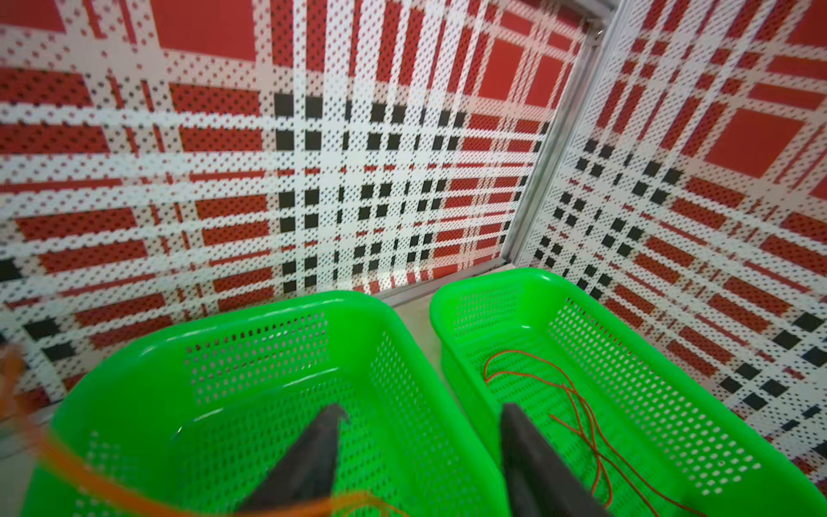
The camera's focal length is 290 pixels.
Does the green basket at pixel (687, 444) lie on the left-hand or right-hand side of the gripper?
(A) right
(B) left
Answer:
(A)
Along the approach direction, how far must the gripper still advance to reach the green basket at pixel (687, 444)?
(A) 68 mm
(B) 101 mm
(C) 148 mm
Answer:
(C)
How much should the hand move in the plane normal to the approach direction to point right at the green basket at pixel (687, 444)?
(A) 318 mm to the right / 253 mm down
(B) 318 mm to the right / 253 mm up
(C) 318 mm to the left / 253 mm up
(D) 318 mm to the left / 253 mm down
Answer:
(A)
